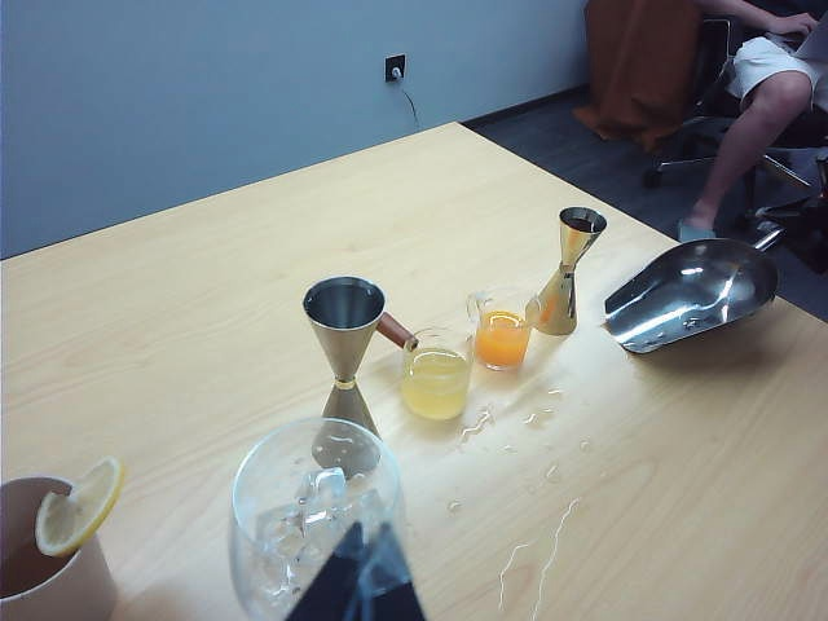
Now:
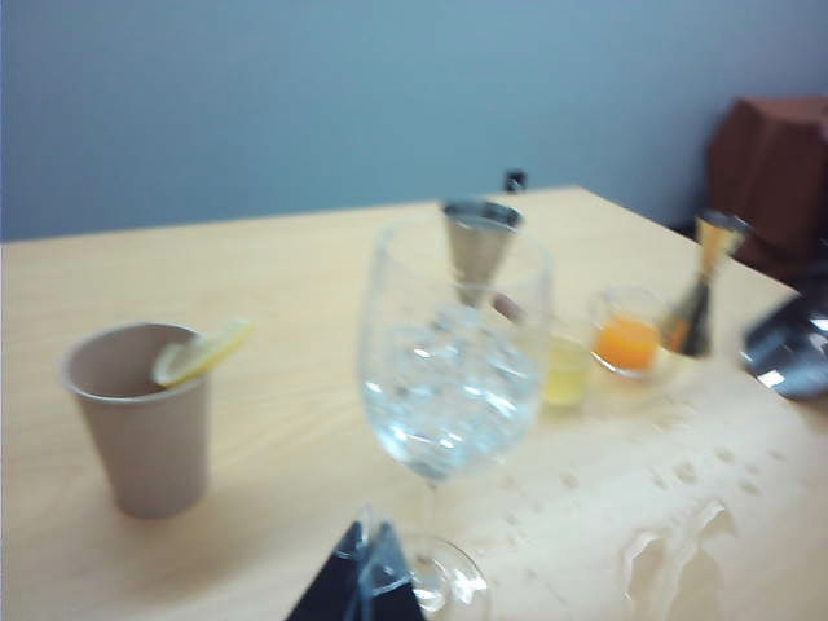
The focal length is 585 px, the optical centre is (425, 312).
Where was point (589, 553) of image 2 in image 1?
[473, 580]
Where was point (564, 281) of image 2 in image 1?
[443, 260]
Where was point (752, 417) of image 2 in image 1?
[609, 396]
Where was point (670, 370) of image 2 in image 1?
[541, 352]
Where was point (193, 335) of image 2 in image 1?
[68, 488]
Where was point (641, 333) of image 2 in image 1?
[512, 335]
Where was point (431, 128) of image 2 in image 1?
[295, 24]
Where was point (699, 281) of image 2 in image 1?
[563, 271]
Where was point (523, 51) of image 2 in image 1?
out of view
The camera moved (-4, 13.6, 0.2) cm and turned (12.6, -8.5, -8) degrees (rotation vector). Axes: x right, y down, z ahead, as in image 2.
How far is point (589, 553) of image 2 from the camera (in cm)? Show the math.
Same point in image 1: (473, 580)
Lens distortion: small
Corrected for the turn = (473, 580) rotated by (-12.6, 8.5, 8) degrees = (521, 776)
Parallax in y = 776 - 553 = 223 px
Pixels from centre = 776 - 312 = 464 px
Depth = (focal length * move down - pixels from centre * move ahead) / parallax = (585 * 13.6 - 464 * 0.2) / 223 = (7956 - 92.8) / 223 = 7863.2 / 223 = 35.3 cm
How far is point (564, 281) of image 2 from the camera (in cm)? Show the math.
Same point in image 1: (443, 260)
Lens distortion: small
Corrected for the turn = (443, 260) rotated by (-12.6, 8.5, 8) degrees = (529, 399)
Parallax in y = 399 - 281 = 118 px
Pixels from centre = 399 - 312 = 87 px
Depth = (focal length * move down - pixels from centre * move ahead) / parallax = (585 * 13.6 - 87 * 0.2) / 118 = (7956 - 17.4) / 118 = 7938.6 / 118 = 67.3 cm
